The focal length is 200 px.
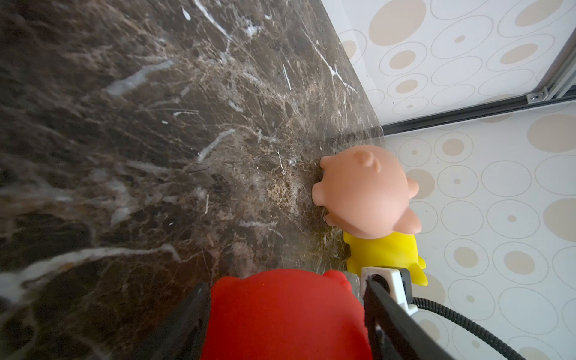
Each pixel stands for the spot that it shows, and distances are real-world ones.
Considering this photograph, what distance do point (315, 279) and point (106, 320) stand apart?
10.0cm

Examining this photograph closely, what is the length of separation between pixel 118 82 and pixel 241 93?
87 mm

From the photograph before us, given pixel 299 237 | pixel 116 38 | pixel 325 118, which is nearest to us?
pixel 116 38

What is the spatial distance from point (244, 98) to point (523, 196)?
32.91 inches

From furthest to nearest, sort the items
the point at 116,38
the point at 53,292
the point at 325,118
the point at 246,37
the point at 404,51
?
the point at 404,51, the point at 325,118, the point at 246,37, the point at 116,38, the point at 53,292

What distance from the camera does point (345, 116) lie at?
397 mm

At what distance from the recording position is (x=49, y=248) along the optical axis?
0.259 ft

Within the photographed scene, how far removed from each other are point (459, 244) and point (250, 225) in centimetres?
76.4

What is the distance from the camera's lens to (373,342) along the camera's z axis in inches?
3.33

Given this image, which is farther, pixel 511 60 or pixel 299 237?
pixel 511 60

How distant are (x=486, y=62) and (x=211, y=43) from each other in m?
0.681

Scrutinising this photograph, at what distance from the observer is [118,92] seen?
101 millimetres

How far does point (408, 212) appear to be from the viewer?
23.4 cm

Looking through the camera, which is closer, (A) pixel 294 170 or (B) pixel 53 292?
(B) pixel 53 292

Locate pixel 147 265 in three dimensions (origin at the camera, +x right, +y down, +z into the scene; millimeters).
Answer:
(-72, 42, 106)

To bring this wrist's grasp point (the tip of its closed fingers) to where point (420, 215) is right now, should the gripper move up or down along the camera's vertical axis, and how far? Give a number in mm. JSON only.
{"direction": "down", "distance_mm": 68}

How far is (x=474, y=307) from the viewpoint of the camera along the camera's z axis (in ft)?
1.950

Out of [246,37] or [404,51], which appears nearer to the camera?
[246,37]

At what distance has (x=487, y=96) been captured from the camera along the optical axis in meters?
0.615

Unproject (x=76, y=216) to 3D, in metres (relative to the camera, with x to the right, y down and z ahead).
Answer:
(-0.089, 0.014, 0.086)

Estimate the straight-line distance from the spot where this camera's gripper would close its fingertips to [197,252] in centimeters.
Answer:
6.6

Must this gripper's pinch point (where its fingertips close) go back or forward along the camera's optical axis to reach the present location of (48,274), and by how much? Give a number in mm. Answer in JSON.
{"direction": "back", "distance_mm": 17}

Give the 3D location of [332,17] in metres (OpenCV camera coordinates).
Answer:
(0.096, -0.306, 0.406)

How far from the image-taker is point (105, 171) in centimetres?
9.5

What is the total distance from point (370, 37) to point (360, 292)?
488 mm

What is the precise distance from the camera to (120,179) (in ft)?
0.325

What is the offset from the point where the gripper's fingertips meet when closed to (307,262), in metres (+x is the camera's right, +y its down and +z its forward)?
(0.027, 0.041, 0.144)
